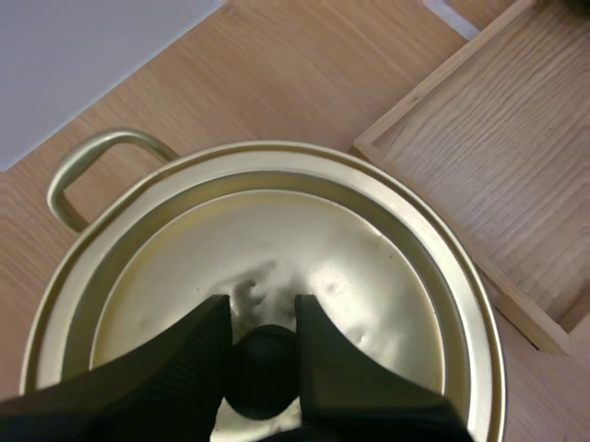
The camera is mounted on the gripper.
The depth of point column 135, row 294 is 0.144m.
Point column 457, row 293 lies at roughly 0.143m from the camera.
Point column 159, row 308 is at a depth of 0.142m.
